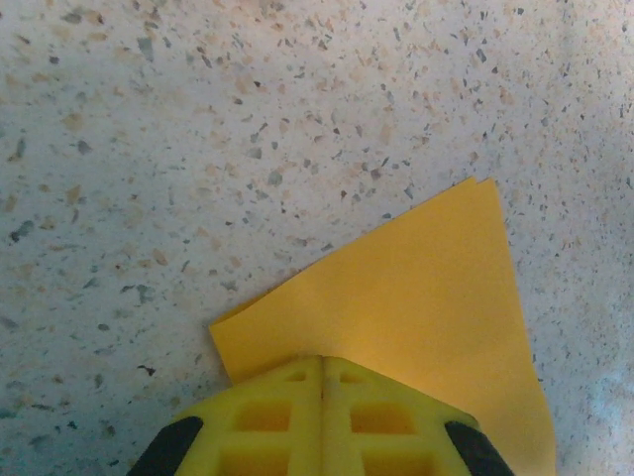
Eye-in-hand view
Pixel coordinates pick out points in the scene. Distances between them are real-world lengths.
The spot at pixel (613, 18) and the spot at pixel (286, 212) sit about seven inches from each other.
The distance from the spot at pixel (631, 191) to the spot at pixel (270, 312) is seven inches.
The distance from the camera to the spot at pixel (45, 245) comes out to three inches.
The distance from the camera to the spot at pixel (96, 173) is three inches.
